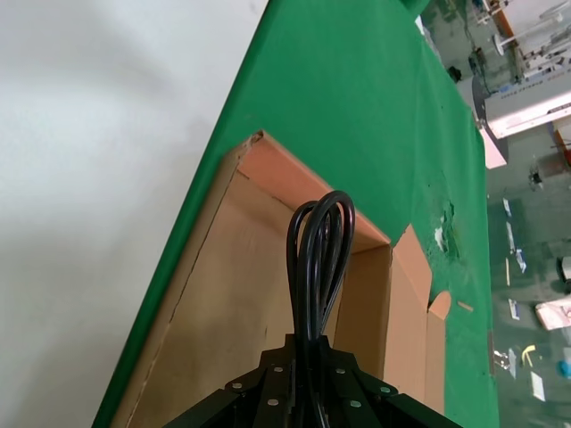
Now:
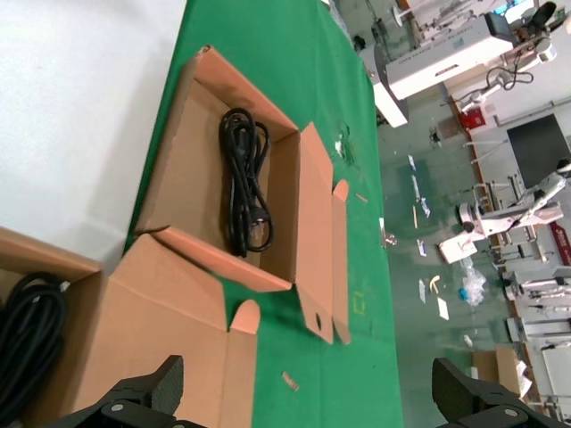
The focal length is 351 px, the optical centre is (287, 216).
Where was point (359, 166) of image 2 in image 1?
[464, 260]
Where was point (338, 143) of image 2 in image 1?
[439, 230]
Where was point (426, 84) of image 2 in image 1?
[532, 122]
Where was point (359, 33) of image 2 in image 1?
[454, 63]
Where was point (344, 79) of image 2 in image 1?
[450, 138]
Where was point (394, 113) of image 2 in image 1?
[492, 154]
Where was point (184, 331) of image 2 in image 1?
out of view
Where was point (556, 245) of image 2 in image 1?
out of view
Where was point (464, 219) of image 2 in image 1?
[567, 276]
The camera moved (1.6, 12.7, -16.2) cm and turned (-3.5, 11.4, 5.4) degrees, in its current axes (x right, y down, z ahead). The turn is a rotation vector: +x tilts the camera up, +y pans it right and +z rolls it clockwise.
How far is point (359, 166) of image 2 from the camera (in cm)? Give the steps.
Same point in image 1: (464, 260)
Lens distortion: small
With the camera's turn undone = (464, 260) rotated by (3.5, -11.4, -5.4) degrees = (385, 223)
Shift in y = 223 - 166 = 57 px
Pixels from centre = 223 - 216 = 7 px
Depth = (focal length * move down - pixels from centre * move ahead) / shift = (351 * 12.7 - 7 * (-16.2)) / 57 = (4457.7 - (-113.4)) / 57 = 4571.1 / 57 = 80.2 cm
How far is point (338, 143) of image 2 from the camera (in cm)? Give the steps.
Same point in image 1: (439, 230)
Lens distortion: small
With the camera's turn undone = (439, 230) rotated by (3.5, -11.4, -5.4) degrees = (361, 198)
Shift in y = 198 - 143 = 55 px
Pixels from centre = 198 - 216 = -18 px
Depth = (focal length * move down - pixels from centre * move ahead) / shift = (351 * 12.7 - (-18) * (-16.2)) / 55 = (4457.7 - 291.6) / 55 = 4166.1 / 55 = 75.7 cm
